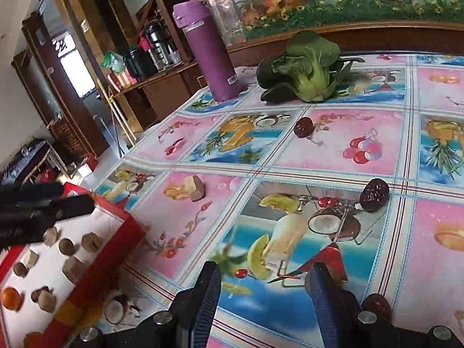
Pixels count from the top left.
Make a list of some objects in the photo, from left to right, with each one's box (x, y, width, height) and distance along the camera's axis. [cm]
beige wooden block: [63, 257, 23, 28], 21.8 cm
beige wooden block: [81, 232, 22, 21], 24.9 cm
black and silver kettle: [144, 19, 36, 52], 150.3 cm
purple thermos bottle: [173, 0, 68, 102], 38.2 cm
beige wooden block: [184, 175, 21, 27], 25.6 cm
green leafy vegetable: [257, 31, 107, 73], 31.7 cm

